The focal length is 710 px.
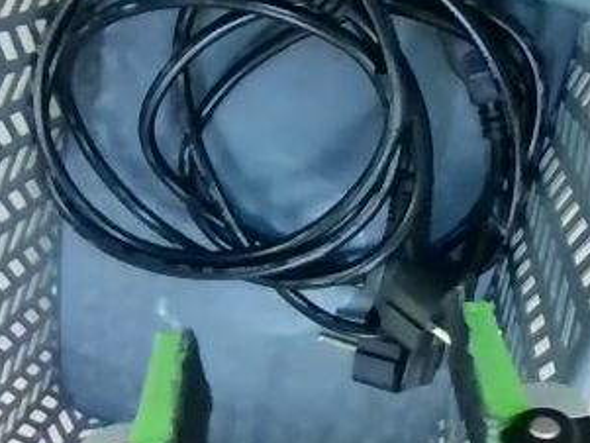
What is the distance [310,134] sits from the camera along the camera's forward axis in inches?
11.38

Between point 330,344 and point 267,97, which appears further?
point 330,344

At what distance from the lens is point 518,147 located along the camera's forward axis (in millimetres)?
249

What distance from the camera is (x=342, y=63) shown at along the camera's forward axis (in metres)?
0.273

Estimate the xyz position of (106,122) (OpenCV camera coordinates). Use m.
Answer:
(-0.084, -0.043, 0.307)

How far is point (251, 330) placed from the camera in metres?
0.339

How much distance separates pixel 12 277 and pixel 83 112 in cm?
8.1

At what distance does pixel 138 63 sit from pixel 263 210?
8.3cm

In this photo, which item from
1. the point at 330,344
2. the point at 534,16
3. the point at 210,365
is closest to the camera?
the point at 534,16

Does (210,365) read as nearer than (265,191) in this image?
No

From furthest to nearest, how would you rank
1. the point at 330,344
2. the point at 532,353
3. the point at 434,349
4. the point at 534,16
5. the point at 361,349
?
the point at 330,344
the point at 361,349
the point at 434,349
the point at 534,16
the point at 532,353

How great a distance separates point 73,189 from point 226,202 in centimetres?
6.5

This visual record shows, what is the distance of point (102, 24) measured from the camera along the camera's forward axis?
0.256 meters

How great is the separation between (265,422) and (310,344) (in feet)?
0.193

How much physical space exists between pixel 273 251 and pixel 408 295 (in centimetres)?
5.4

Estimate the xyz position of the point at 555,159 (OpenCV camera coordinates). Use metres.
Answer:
(0.093, -0.021, 0.241)

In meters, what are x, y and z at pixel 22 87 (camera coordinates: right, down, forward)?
(-0.109, -0.052, 0.267)

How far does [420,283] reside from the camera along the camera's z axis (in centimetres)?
25.2

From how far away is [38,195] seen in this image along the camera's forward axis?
0.306m

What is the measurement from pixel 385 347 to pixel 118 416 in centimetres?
18.2

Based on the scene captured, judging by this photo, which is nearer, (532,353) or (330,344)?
(532,353)

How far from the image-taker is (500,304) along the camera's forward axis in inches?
10.72

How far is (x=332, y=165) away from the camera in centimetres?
29.3
